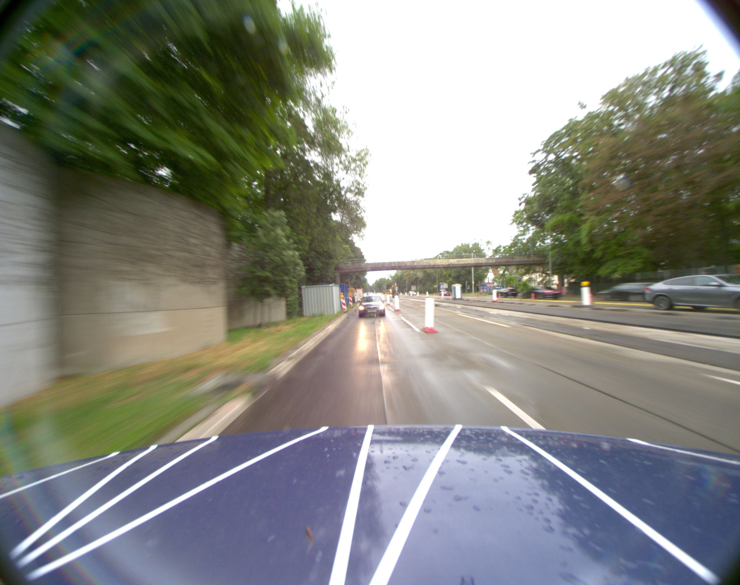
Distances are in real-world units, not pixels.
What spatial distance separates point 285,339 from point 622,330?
12329mm

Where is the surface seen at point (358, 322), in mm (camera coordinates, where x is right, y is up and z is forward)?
(-761, -1565, 14894)

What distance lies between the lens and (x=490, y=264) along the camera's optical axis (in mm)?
36153

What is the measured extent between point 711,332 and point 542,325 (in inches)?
189

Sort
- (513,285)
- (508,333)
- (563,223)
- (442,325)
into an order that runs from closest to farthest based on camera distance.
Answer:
(508,333)
(442,325)
(563,223)
(513,285)

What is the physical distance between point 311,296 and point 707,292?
63.5ft

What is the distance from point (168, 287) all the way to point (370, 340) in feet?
21.7

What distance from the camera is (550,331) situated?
10178 mm

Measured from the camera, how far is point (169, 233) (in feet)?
21.4

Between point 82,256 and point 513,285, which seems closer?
point 82,256

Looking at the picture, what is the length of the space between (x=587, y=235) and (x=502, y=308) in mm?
14215

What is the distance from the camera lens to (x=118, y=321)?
5.77m

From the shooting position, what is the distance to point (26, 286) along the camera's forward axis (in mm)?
4303

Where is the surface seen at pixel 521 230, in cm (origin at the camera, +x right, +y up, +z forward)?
(3042, 1326, 5282)

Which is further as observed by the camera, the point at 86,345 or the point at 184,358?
the point at 184,358

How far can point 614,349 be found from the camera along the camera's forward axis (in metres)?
7.08

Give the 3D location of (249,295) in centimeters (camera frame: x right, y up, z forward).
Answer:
(-522, 1, 1110)

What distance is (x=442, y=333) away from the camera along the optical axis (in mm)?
10914

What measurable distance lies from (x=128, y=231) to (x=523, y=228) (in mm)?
59245

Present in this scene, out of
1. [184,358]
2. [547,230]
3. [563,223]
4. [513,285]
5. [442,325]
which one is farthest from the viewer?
[513,285]

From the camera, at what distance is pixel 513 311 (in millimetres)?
18498

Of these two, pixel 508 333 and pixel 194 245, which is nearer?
pixel 194 245

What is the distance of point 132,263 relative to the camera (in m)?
5.94
